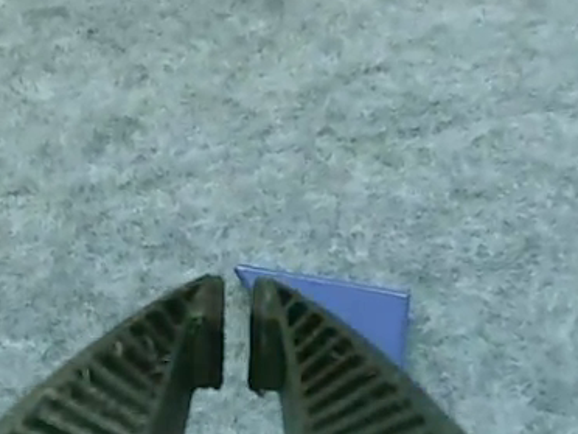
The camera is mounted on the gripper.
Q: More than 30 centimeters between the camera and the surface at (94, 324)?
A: No
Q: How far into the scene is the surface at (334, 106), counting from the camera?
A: Depth: 20.8 centimeters.
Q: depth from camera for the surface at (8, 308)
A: That's 20.0 centimeters.
